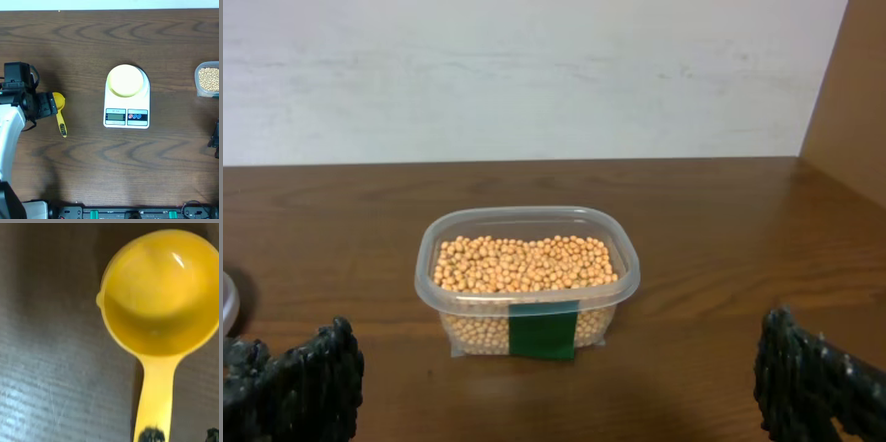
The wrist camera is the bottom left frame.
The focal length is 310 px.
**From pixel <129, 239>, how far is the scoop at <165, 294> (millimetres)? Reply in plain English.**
Straight line: 39mm.

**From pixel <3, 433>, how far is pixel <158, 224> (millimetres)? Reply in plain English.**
Straight line: 159mm.

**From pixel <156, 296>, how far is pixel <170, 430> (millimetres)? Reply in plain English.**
Straight line: 86mm.

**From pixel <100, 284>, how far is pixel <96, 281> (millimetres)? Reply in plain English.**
Straight line: 3mm.

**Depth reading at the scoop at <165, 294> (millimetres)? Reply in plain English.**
It's about 191mm away.

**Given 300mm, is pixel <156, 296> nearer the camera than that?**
yes

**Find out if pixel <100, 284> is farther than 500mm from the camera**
no

